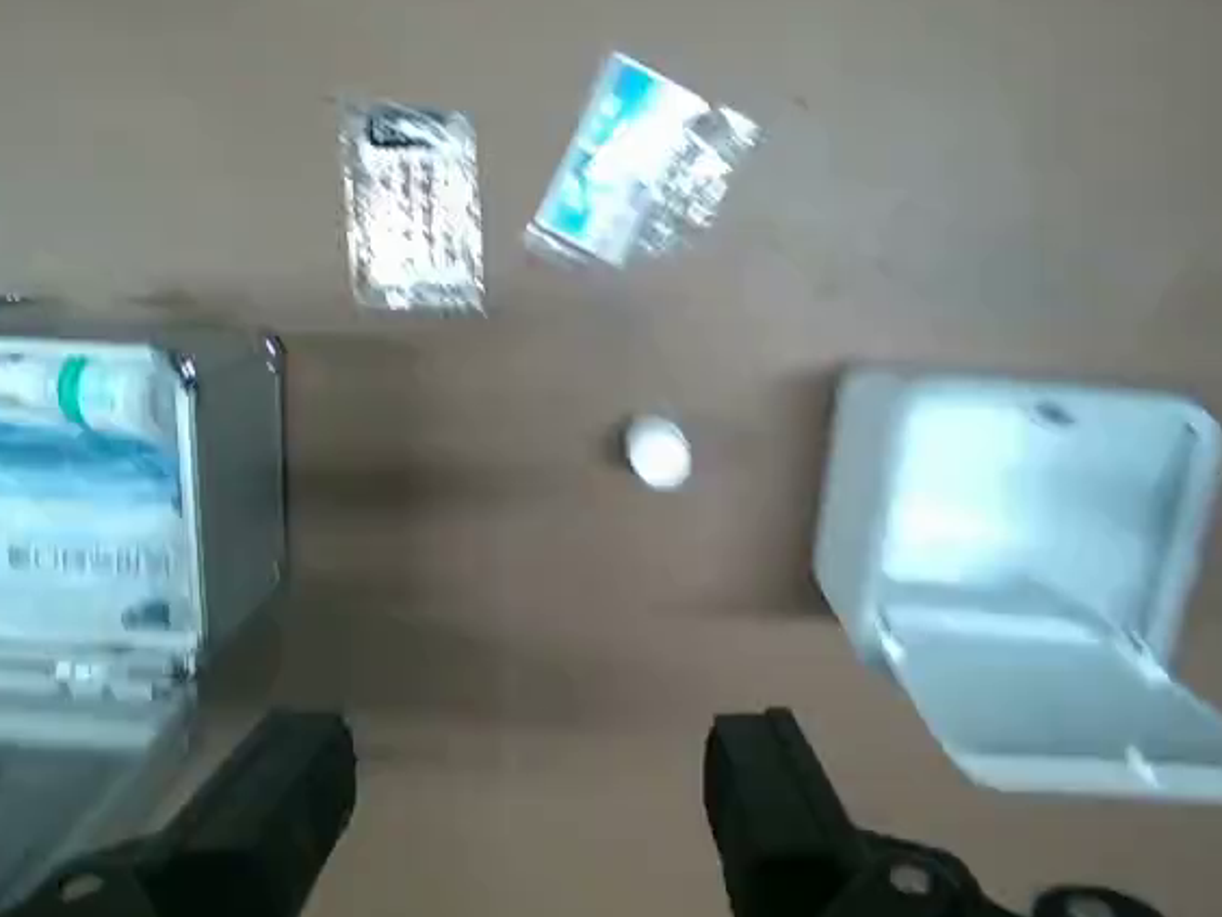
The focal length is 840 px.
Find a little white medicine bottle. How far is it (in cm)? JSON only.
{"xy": [659, 451], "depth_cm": 45.5}
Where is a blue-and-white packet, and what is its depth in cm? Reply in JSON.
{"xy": [642, 161], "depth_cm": 47.4}
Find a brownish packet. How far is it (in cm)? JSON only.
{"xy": [417, 207], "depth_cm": 48.2}
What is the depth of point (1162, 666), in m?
0.376
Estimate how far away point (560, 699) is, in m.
0.557
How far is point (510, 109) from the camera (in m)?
0.468
